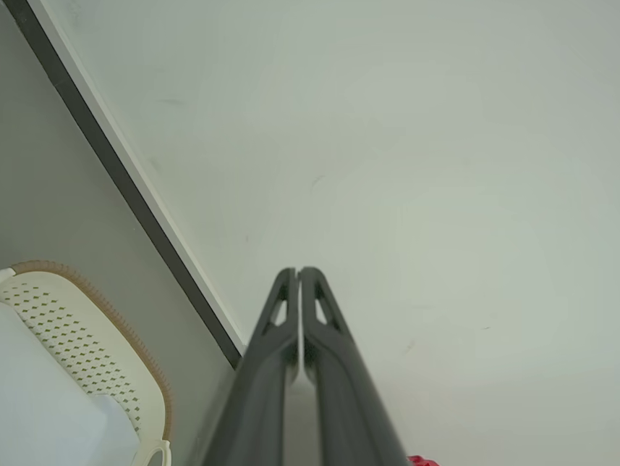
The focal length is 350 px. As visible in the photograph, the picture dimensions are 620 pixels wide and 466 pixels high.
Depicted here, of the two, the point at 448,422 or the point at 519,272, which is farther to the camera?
the point at 448,422

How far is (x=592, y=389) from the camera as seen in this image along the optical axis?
0.762 metres

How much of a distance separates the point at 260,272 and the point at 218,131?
0.288 meters

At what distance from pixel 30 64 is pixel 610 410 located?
4.409 feet

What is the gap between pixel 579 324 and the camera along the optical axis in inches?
27.07

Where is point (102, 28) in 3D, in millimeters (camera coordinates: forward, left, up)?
(538, 324, 320)

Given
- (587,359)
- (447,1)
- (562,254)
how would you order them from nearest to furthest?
(447,1) < (562,254) < (587,359)

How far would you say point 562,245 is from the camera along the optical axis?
0.618 metres

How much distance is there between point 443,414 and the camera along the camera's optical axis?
856 millimetres

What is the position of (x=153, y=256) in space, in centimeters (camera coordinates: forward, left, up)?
(70.9, 32.3, -4.9)

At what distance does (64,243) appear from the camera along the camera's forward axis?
53.0 centimetres

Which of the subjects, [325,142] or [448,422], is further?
[448,422]

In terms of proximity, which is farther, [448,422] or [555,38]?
[448,422]

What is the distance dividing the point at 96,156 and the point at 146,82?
176mm

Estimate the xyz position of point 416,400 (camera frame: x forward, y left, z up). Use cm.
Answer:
(84.4, -25.8, -40.6)

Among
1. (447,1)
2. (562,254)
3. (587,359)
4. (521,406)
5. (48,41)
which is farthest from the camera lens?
(521,406)

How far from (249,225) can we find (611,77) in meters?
0.593

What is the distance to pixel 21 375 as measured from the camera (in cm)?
35.5

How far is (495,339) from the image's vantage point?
73.1 cm

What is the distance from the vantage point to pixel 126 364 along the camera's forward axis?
1.437ft

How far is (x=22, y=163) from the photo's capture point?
1.630ft

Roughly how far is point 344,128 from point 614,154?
1.325ft

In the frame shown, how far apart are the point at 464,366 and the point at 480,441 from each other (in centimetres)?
28.7
